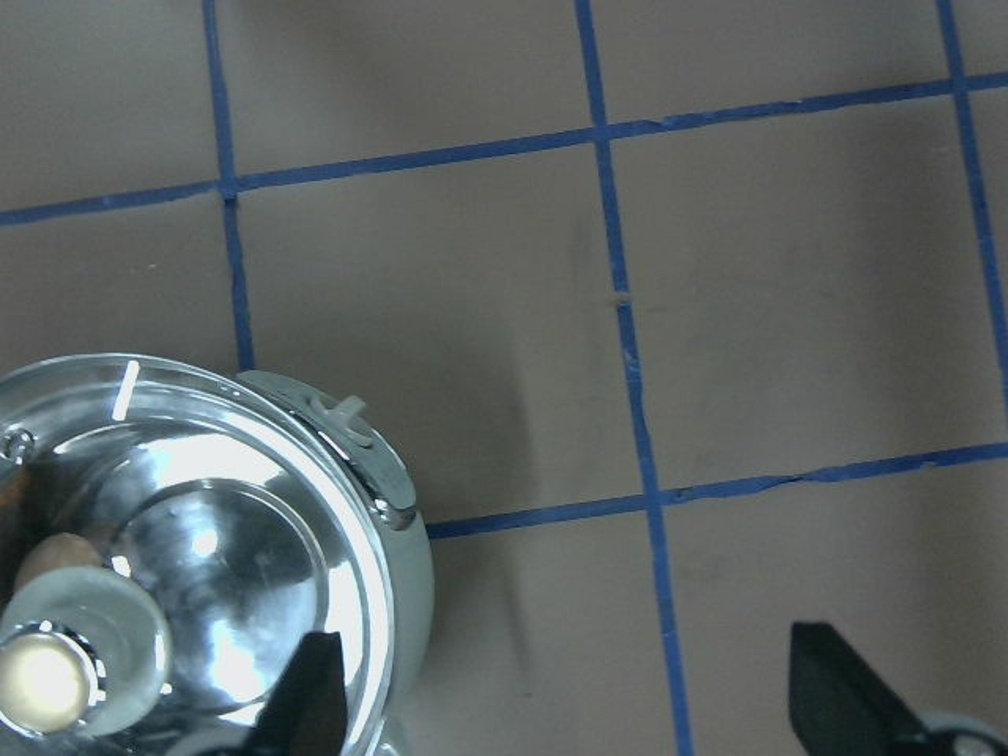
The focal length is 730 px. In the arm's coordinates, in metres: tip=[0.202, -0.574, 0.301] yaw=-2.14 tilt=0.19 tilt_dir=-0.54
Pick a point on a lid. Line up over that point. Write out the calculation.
Lid: at (205, 495)
Where the gripper would land: (532, 516)
Gap right in the picture ≈ -0.185 m
Gap up in the picture ≈ 0.019 m
Picture right, in the arm's axes = (cos(yaw), sin(yaw)) = (cos(-2.14), sin(-2.14)) = (-0.539, -0.842)
Picture up, in the arm's axes = (-sin(yaw), cos(yaw)) = (0.842, -0.539)
Move = gap right × picture right + gap up × picture up = -0.185 × (-0.539, -0.842) + 0.019 × (0.842, -0.539) = (0.116, 0.146) m
Goal = tip + move = (0.202, -0.574) + (0.116, 0.146) = (0.318, -0.428) m
Distance to move = √(0.116² + 0.146²) = 0.186 m
Lined up to begin with (within 0.02 m)? 0.186 ≥ 0.02, so no
